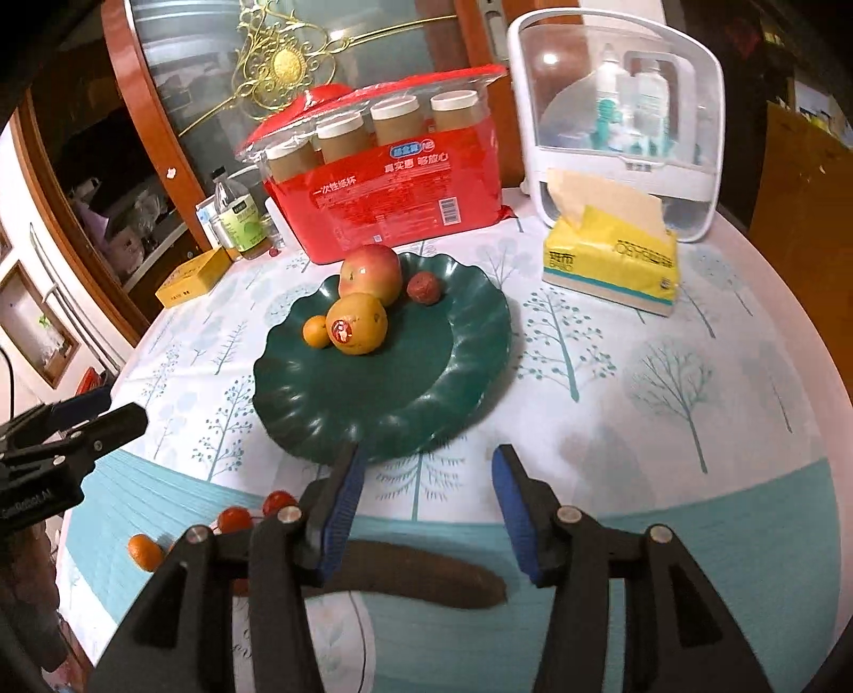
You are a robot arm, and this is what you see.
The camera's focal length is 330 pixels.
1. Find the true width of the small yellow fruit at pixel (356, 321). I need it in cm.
Just about 5 cm.
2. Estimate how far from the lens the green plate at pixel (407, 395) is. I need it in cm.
It's roughly 26 cm from the lens.
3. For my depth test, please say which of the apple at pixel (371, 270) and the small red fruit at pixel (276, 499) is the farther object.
The apple is further away.
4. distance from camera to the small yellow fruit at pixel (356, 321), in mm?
Roughly 258 mm from the viewpoint.
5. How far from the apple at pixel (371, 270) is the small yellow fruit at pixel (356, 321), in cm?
Approximately 6 cm.
